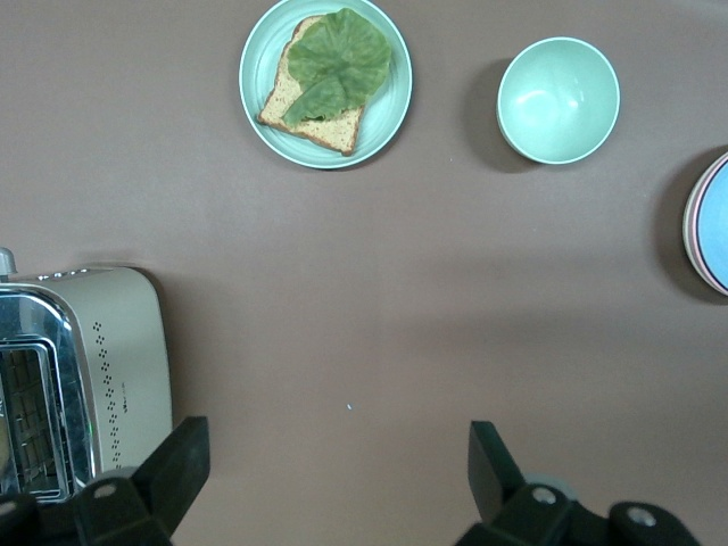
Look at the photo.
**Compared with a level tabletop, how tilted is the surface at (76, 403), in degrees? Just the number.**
9

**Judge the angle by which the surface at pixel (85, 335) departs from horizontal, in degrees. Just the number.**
83

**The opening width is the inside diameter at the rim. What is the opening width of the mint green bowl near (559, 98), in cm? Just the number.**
12.6

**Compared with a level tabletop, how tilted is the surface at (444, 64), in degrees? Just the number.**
0

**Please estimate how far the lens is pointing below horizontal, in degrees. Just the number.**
84

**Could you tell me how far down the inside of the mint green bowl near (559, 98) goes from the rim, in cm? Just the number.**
4.7

